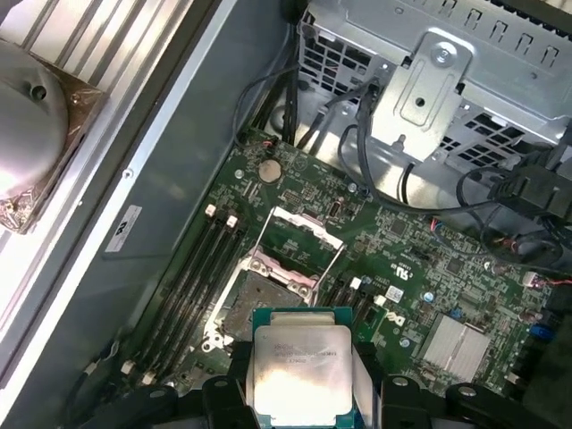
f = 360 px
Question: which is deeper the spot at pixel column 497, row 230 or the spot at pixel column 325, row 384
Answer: spot at pixel column 497, row 230

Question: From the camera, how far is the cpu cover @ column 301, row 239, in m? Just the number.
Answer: 0.310

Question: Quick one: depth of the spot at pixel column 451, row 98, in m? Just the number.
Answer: 0.234

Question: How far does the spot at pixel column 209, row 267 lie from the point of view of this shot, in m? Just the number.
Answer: 0.306

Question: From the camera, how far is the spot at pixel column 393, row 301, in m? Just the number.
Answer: 0.305

